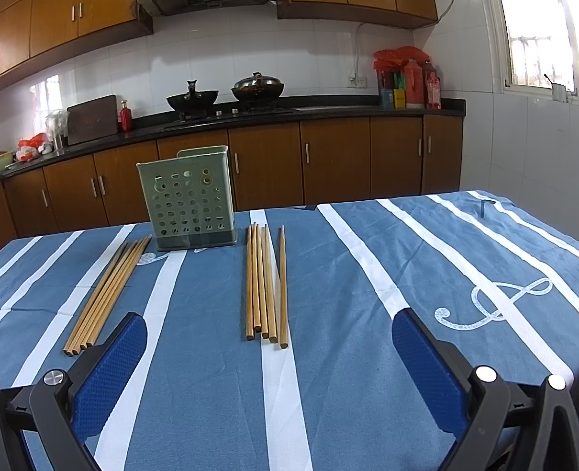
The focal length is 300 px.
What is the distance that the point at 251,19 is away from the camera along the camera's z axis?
1.655 meters

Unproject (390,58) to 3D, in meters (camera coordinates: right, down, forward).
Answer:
(0.757, -1.275, 1.786)

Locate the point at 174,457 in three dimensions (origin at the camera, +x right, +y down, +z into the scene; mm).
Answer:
(-77, 157, 152)

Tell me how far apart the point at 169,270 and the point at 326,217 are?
28.7 centimetres

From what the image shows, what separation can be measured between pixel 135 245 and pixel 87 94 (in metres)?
1.948

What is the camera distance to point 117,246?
45.5 centimetres

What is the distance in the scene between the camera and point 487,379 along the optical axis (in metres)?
0.063

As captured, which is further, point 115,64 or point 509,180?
point 115,64

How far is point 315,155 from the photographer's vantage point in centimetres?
157.6

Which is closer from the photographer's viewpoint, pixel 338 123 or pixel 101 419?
pixel 101 419

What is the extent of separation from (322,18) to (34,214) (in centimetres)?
236.2

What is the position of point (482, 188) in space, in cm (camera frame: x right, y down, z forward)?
(127.8, -29.7, 163.5)

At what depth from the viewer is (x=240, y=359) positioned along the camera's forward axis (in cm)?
24.5

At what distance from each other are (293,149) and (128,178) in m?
0.906

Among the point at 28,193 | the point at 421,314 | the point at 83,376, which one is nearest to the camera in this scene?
the point at 83,376

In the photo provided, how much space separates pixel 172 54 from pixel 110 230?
1.725 m

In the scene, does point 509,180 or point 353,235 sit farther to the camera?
point 509,180

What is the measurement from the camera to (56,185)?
51.34 inches

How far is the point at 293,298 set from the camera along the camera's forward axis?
32.4 cm

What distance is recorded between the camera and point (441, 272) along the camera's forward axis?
1.137 ft

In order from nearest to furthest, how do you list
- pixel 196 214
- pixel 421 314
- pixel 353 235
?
pixel 421 314 < pixel 196 214 < pixel 353 235

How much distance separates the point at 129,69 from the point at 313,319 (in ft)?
7.006

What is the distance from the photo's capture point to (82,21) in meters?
1.094
